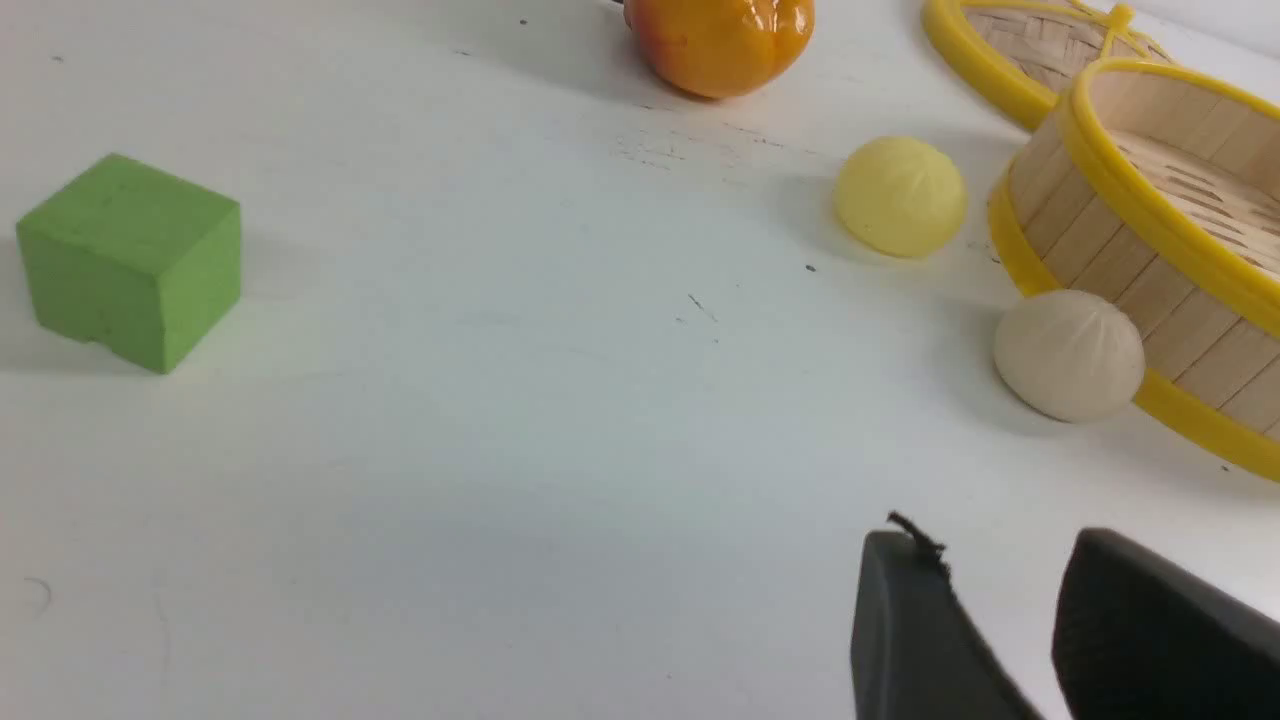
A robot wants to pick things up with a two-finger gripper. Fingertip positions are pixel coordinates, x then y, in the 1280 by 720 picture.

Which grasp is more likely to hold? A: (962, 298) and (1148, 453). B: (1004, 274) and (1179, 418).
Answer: A

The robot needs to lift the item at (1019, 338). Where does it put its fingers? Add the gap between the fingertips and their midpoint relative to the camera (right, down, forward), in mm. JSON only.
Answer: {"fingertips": [[966, 299], [1147, 448]], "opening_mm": 84, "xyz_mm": [154, 0, 344]}

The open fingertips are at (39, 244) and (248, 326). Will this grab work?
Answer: Yes

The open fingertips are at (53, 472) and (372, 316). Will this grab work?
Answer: No

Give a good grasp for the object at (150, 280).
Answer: [[18, 262], [256, 309]]

